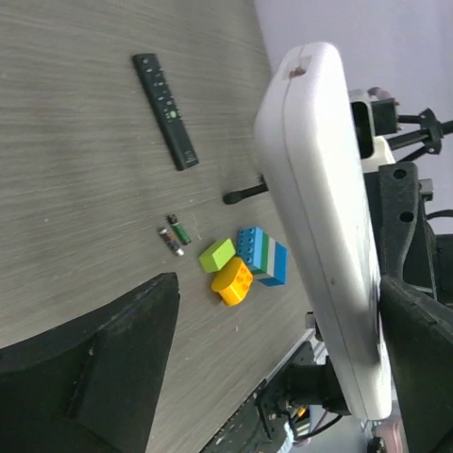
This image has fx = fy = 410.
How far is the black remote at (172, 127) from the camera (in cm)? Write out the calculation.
Actual size ≈ 15.0 cm
Opposite edges: (142, 54), (189, 167)
Size in the image = sqrt((189 - 142)^2 + (167 - 54)^2) = 122 px
Depth = focal length * actual size / size in the image = 410 * 15.0 / 122 = 50.4 cm
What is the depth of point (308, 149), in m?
0.082
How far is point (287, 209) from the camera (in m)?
0.092
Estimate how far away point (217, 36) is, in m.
0.696
